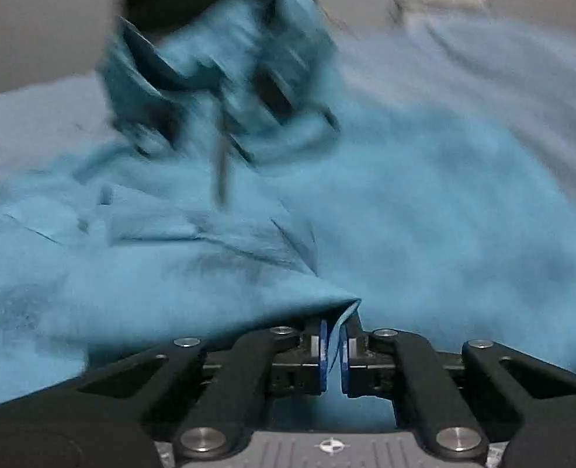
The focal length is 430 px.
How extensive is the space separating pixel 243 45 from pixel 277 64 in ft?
0.210

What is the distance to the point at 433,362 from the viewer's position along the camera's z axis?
8.3cm

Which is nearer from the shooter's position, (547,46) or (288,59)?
(288,59)

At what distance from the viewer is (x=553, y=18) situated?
63.15 inches

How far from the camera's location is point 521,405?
0.199 ft

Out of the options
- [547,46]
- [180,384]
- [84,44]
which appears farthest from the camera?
[84,44]

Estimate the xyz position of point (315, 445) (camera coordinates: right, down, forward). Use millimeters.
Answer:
(3, 31, 58)

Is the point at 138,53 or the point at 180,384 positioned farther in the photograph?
the point at 138,53

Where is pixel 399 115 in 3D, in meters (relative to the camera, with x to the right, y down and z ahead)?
(0.132, -0.141, 0.490)

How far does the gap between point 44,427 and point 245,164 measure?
0.401 metres

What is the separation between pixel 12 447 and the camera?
1.90 inches

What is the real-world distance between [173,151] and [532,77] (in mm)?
527

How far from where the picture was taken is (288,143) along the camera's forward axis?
454 millimetres

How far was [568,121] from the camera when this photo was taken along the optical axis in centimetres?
44.8

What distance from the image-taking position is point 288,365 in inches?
3.67

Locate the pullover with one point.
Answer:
(269, 268)

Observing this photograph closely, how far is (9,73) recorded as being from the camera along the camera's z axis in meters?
1.784

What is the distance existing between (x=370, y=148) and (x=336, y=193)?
10.2 centimetres
